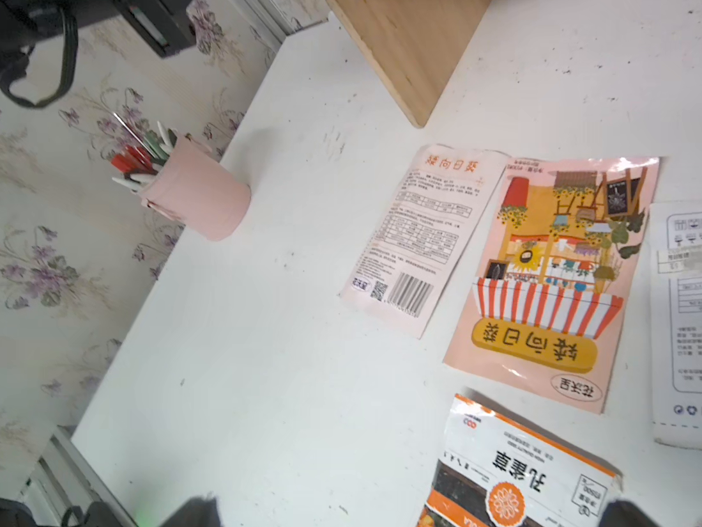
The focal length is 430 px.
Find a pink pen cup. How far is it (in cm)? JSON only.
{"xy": [193, 194], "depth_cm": 54.4}
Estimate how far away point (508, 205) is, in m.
0.36
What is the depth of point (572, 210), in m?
0.33
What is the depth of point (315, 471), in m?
0.35
